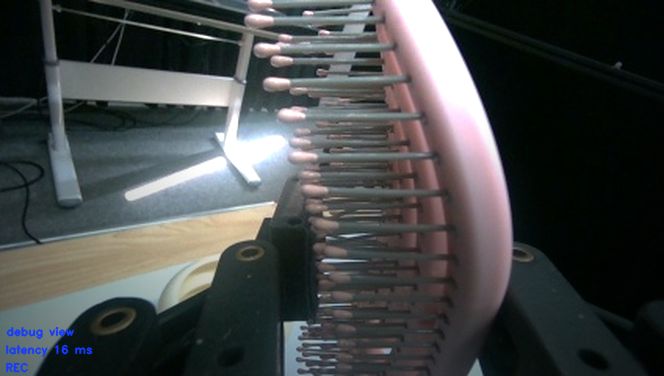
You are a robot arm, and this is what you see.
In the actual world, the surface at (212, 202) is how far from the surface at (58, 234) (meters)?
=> 0.53 m.
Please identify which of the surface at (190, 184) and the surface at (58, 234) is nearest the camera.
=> The surface at (58, 234).
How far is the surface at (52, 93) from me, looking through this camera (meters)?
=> 1.25 m.
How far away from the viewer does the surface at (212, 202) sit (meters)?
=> 1.46 m.
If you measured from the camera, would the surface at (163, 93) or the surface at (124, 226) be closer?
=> The surface at (124, 226).
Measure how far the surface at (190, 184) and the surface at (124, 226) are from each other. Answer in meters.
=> 0.36 m.
